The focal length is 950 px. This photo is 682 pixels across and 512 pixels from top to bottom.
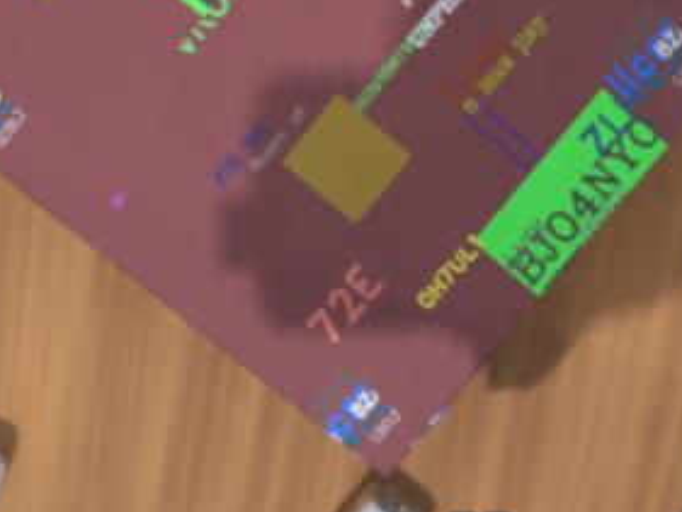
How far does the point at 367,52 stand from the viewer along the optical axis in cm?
18.6

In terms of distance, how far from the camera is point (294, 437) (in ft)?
0.73

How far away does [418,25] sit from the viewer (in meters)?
0.18

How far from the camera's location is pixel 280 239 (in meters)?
0.19

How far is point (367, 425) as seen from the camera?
0.20 meters

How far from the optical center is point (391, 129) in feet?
0.61
